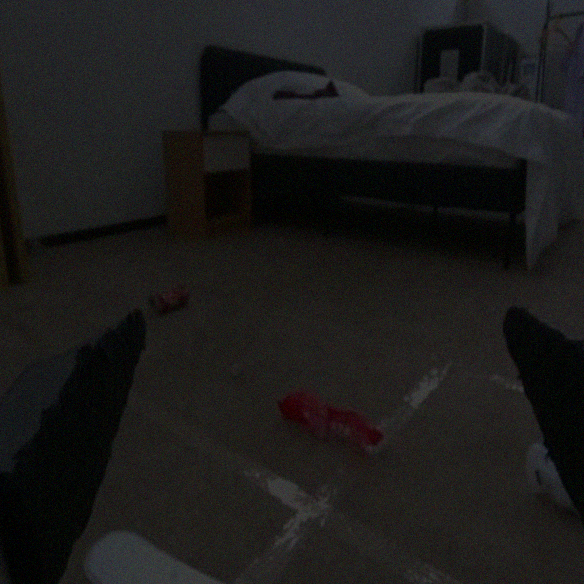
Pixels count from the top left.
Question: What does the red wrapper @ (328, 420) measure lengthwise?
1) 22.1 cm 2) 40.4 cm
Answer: 1)

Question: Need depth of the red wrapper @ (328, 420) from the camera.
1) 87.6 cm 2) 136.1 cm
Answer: 1)

